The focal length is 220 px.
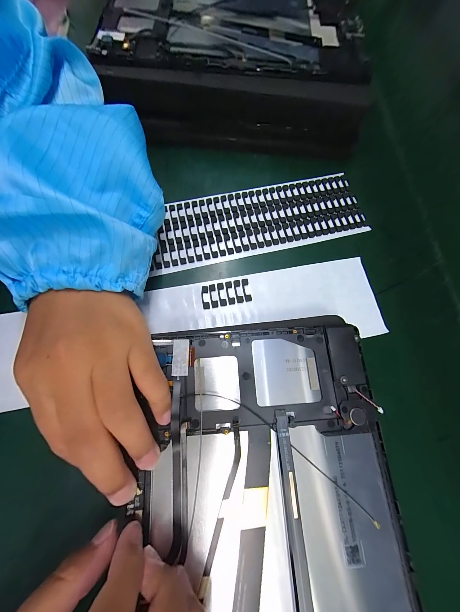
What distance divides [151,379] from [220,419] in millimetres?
51

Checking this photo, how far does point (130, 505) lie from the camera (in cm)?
11.9

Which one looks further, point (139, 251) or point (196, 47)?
point (196, 47)

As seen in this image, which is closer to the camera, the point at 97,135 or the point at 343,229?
the point at 97,135

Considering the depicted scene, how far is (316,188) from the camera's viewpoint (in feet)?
0.737

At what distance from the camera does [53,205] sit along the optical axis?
0.374ft

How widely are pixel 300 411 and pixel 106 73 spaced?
0.298 m

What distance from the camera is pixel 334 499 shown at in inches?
4.98

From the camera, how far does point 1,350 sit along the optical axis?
0.163 metres

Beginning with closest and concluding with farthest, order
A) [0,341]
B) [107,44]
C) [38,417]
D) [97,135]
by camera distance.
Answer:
[38,417] → [97,135] → [0,341] → [107,44]

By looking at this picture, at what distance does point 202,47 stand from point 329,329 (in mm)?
258

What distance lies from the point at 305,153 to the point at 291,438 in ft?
0.864

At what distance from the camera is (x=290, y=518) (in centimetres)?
11.9

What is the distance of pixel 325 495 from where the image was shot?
126 mm

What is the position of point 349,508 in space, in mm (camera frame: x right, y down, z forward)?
(67, 114, 125)

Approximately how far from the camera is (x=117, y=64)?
18.4cm

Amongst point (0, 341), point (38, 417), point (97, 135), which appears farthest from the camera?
point (0, 341)

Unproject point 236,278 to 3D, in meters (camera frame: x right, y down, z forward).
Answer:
(0.005, -0.023, 0.188)

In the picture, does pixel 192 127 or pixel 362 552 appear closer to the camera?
pixel 362 552

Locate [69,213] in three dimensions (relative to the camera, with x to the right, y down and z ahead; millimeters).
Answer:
(-84, -49, 117)

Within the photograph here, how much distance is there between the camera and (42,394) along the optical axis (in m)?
0.104

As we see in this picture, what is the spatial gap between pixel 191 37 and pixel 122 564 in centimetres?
36.1

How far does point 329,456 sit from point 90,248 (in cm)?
18.7
